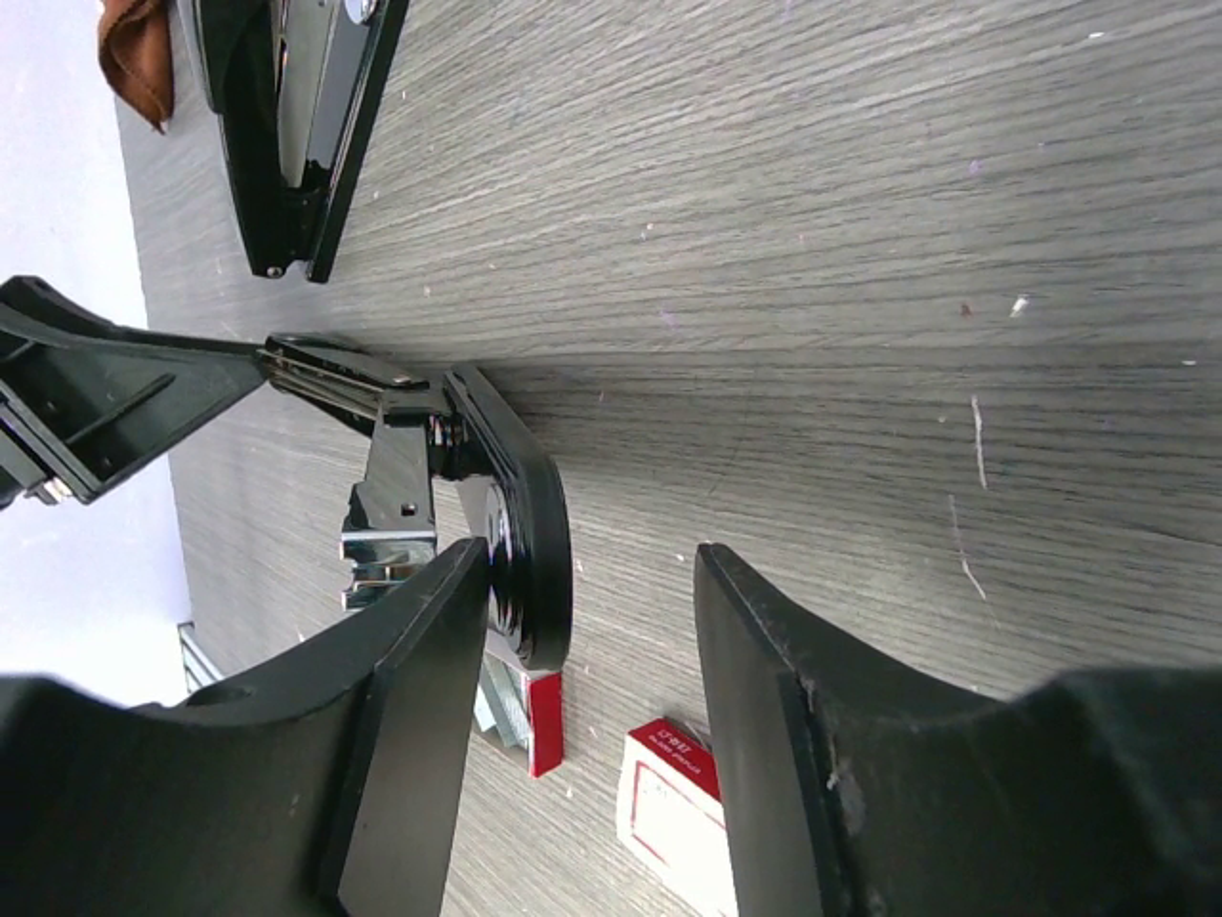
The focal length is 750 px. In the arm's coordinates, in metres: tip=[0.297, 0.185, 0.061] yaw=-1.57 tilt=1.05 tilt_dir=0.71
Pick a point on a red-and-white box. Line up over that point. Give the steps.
Red-and-white box: pixel (669, 820)
Spot straight below the gripper: (589, 556)
Offset right in the image ≈ -0.015 m (measured in the arm's xy plane; from this camera angle, the point appears right of the landing spot)
Offset up in the image ≈ -0.083 m
Image right, in the arm's axes = (cos(yaw), sin(yaw)) = (cos(-1.57), sin(-1.57)) = (0.001, -1.000)
Image up, in the arm's axes = (-sin(yaw), cos(yaw)) = (1.000, 0.001)
Move = offset right · image right + offset up · image up = -0.015 · (0.001, -1.000) + (-0.083) · (1.000, 0.001) = (-0.083, 0.015) m
New position = tip + move = (0.297, 0.185) + (-0.083, 0.015) = (0.214, 0.200) m
Length of the move = √((-0.083)² + 0.015²) = 0.084 m
Lined up already (within 0.02 m)? 0.084 ≥ 0.02, so no
